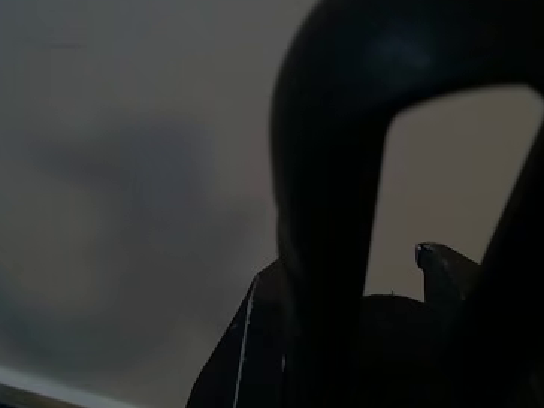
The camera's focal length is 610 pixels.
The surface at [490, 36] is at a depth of 45 millimetres.
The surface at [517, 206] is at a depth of 61 millimetres.
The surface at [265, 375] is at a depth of 74 millimetres.
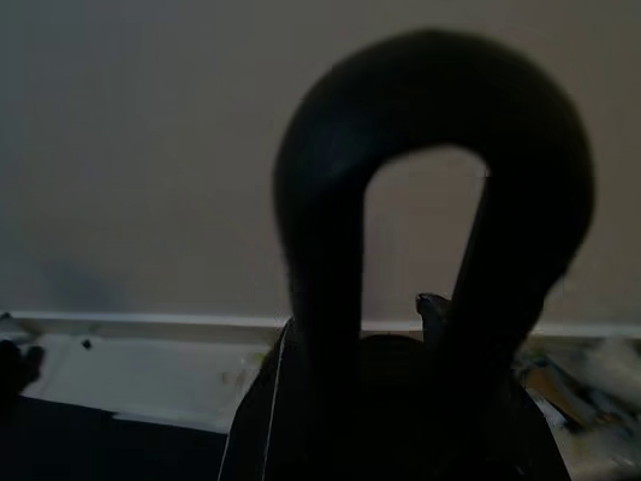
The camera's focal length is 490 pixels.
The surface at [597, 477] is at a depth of 529 millimetres.
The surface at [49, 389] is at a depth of 951 millimetres.
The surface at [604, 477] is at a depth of 529 millimetres.
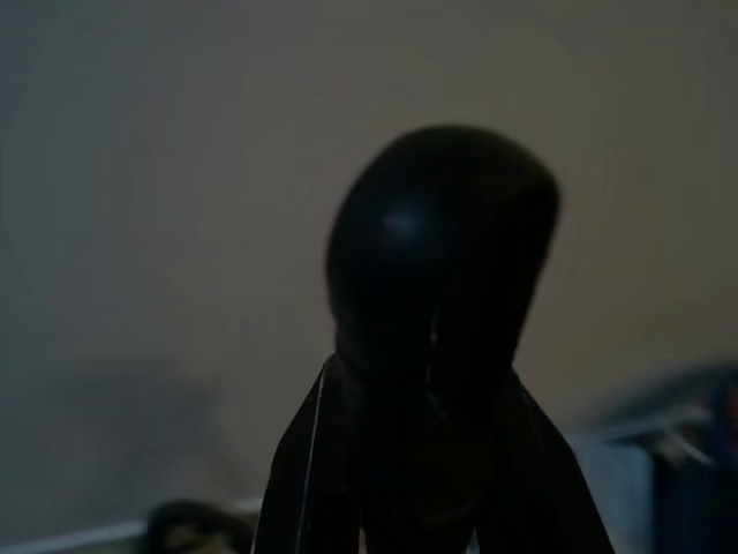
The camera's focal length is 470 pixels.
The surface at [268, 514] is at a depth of 65 millimetres.
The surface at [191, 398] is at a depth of 407 millimetres.
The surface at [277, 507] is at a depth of 65 millimetres.
